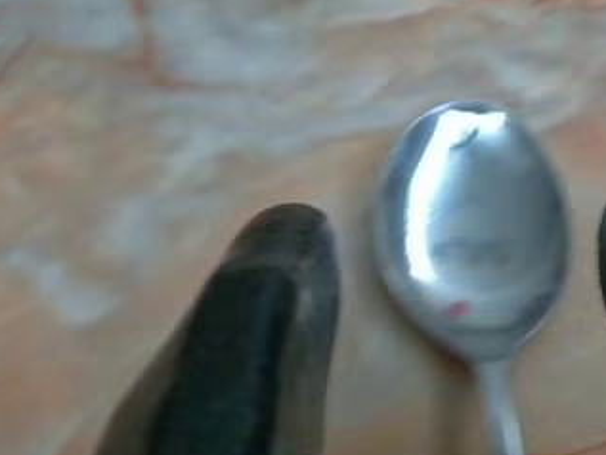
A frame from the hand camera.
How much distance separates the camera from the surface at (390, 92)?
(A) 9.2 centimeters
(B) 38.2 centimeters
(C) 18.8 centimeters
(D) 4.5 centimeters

C

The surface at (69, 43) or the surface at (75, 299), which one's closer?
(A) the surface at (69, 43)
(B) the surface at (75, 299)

B

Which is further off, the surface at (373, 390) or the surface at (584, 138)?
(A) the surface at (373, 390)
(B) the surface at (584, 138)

B

